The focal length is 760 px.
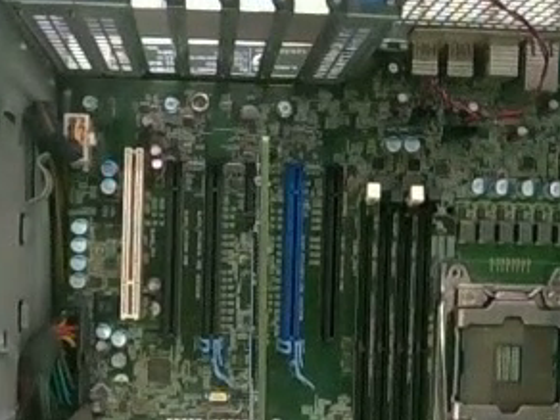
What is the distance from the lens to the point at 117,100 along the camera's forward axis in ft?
1.288

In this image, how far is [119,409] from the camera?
37.9 cm

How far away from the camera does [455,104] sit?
396mm

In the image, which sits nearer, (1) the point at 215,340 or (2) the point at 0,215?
(2) the point at 0,215

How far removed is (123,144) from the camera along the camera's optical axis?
1.282 ft

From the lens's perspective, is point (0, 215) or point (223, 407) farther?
point (223, 407)

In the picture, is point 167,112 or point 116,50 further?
point 167,112

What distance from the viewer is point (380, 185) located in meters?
0.398

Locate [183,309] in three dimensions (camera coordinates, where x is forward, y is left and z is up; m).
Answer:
(0.387, 0.050, -0.052)

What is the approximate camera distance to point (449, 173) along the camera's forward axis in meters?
0.407

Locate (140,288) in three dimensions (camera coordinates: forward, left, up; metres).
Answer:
(0.375, 0.070, -0.040)

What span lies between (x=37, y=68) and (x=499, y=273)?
25.4 cm

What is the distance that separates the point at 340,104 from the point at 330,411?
16.0 centimetres

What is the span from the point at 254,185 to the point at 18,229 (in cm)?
12.3

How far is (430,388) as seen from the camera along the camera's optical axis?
15.59 inches

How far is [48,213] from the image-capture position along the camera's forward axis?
14.88 inches

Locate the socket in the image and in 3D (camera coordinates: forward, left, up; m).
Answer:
(511, 363), at (0.400, -0.121, -0.081)

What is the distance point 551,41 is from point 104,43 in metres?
0.215
